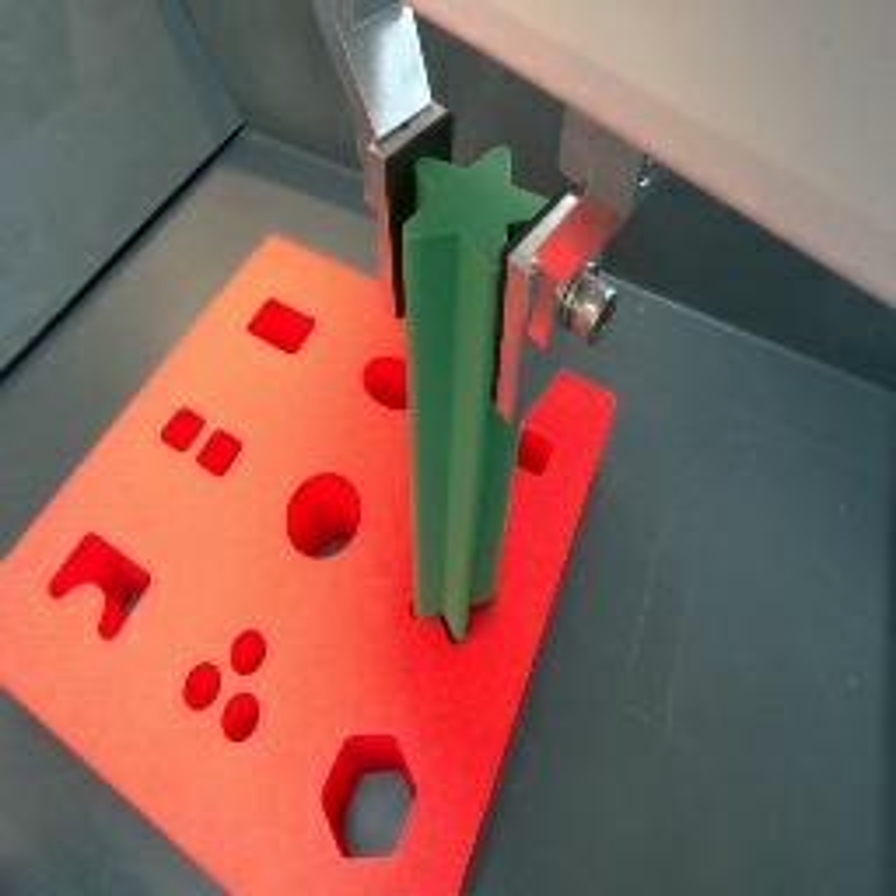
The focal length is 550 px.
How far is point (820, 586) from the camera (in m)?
0.293
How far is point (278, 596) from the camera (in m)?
0.237
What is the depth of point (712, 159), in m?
0.072
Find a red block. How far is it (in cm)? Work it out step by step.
Pixel: (211, 610)
Edges: (76, 476), (520, 691)
Size in the image = √((520 - 76)² + (691 - 476)²) = 493 px
True size ≈ 22.4 cm
Distance from the camera = focal length × true size / size in the image = 550 × 22.4 / 493 = 25.0 cm
